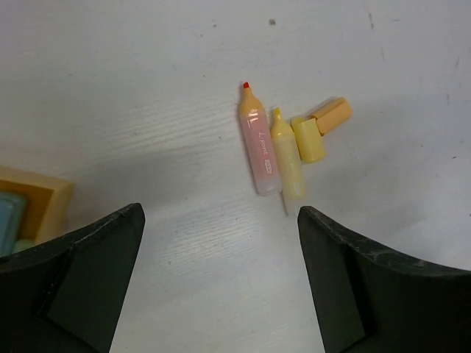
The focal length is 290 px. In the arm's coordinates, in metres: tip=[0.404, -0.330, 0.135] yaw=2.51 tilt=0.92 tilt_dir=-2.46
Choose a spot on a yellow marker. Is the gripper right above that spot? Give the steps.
Yellow marker: pixel (287, 152)
Spot straight below the gripper: (185, 196)
Offset right in the picture ≈ 0.091 m
Offset up in the picture ≈ 0.040 m
Picture right, in the arm's axes = (cos(yaw), sin(yaw)) = (cos(2.51), sin(2.51)) = (-0.807, 0.590)
Picture up, in the arm's axes = (-sin(yaw), cos(yaw)) = (-0.590, -0.807)
Move = offset right · picture right + offset up · picture up = 0.091 · (-0.807, 0.590) + 0.040 · (-0.590, -0.807) = (-0.097, 0.021) m
New position = tip + move = (0.404, -0.330) + (-0.097, 0.021) = (0.307, -0.309) m
Distance to move = √((-0.097)² + 0.021²) = 0.099 m
Lined up (within 0.02 m)? 0.099 ≥ 0.02, so no
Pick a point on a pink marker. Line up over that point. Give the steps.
Pink marker: pixel (255, 129)
Spot straight below the gripper: (185, 196)
Offset right in the picture ≈ 0.059 m
Offset up in the picture ≈ 0.059 m
Picture right, in the arm's axes = (cos(yaw), sin(yaw)) = (cos(2.51), sin(2.51)) = (-0.807, 0.590)
Picture up, in the arm's axes = (-sin(yaw), cos(yaw)) = (-0.590, -0.807)
Move = offset right · picture right + offset up · picture up = 0.059 · (-0.807, 0.590) + 0.059 · (-0.590, -0.807) = (-0.082, -0.013) m
New position = tip + move = (0.404, -0.330) + (-0.082, -0.013) = (0.322, -0.343) m
Distance to move = √((-0.082)² + (-0.013)²) = 0.083 m
Lined up before moving (within 0.02 m)? 0.083 ≥ 0.02, so no
